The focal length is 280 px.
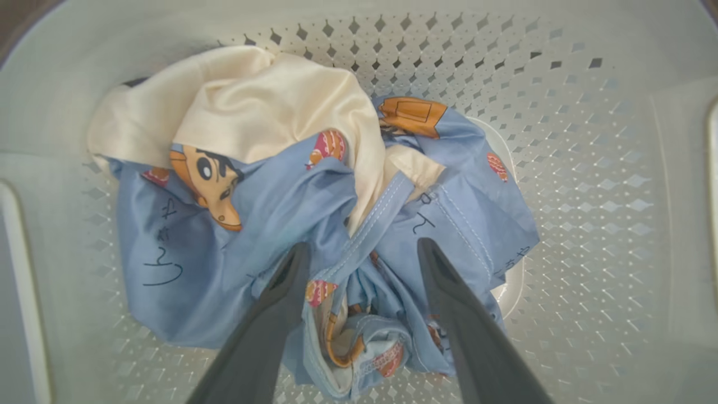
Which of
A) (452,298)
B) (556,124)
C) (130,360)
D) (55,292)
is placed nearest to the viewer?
(452,298)

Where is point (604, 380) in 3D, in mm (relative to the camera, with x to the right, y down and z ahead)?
(127, 87, 137)

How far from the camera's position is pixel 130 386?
0.127 metres

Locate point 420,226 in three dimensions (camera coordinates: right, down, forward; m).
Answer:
(0.029, 0.006, 0.134)

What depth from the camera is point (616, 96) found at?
5.03 inches

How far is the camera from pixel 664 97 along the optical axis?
4.38 inches

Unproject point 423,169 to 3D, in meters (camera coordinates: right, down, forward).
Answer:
(0.032, -0.023, 0.142)

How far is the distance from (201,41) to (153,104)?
0.110ft

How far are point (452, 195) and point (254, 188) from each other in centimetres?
9.0

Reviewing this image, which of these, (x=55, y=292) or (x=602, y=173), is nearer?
(x=55, y=292)

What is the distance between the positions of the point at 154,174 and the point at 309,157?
68 mm

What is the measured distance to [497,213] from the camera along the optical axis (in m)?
0.169

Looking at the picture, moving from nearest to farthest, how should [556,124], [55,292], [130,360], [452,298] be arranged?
[452,298] < [55,292] < [130,360] < [556,124]

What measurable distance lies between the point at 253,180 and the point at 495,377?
10.6 centimetres

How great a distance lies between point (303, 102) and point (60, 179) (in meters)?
0.106

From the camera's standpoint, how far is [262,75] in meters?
0.118

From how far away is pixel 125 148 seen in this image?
0.108m

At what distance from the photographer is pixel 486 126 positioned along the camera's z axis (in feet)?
0.631

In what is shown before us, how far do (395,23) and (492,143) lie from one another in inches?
4.41

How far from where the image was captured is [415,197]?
13.6 centimetres

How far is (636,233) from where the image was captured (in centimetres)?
13.5

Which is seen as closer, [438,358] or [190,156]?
[190,156]

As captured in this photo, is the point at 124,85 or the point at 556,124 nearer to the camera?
the point at 124,85
